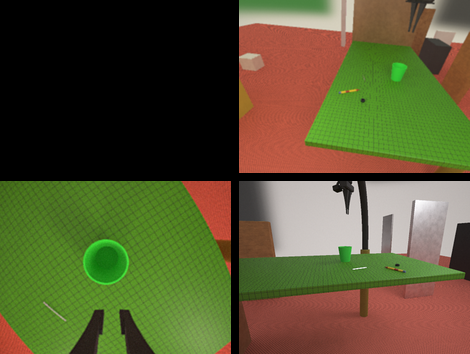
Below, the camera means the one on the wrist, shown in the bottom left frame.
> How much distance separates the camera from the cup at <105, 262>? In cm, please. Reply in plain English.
Depth: 38.9 cm.
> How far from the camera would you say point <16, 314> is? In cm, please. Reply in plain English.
Looks like 41.0 cm.
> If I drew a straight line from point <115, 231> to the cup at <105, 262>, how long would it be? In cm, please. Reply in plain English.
About 7.4 cm apart.
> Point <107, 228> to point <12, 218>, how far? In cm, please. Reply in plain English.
I'd say 25.0 cm.
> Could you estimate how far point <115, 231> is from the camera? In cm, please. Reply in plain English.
Maybe 38.2 cm.
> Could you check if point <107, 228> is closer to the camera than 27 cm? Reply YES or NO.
NO
